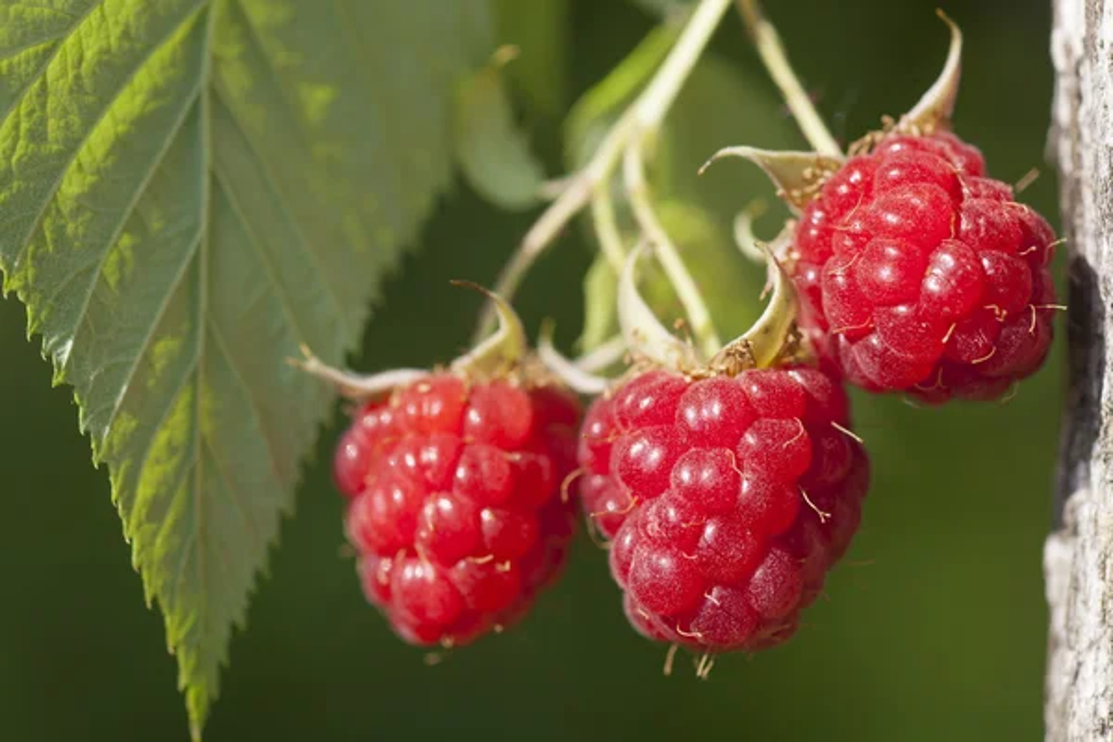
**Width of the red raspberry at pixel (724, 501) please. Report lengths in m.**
Approximately 0.018 m

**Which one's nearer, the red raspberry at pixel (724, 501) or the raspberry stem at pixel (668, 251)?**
The red raspberry

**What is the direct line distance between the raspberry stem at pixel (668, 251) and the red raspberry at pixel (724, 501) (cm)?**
Approximately 2.7 cm

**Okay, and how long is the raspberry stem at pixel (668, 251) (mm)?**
Approximately 16 mm

